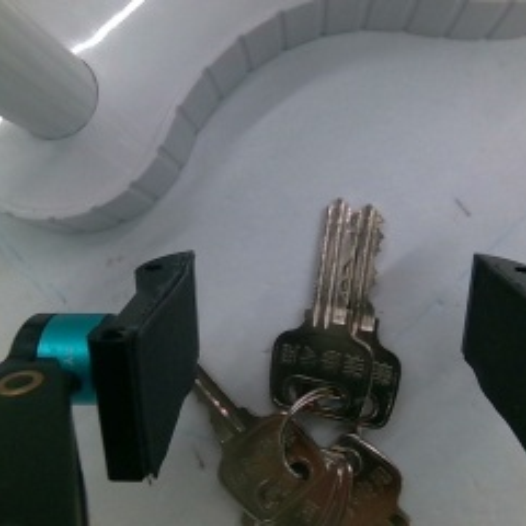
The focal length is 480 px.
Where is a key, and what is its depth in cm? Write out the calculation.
Position in the image: (268, 487)
Opposite edges: (219, 479), (281, 414)
Size in the image = sqrt((281 - 219)^2 + (479 - 414)^2) = 90 px
Actual size ≈ 2.2 cm
Depth = focal length * actual size / size in the image = 480 * 2.2 / 90 = 11.7 cm
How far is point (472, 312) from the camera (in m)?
0.093
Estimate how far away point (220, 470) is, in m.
0.113
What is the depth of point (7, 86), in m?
0.087
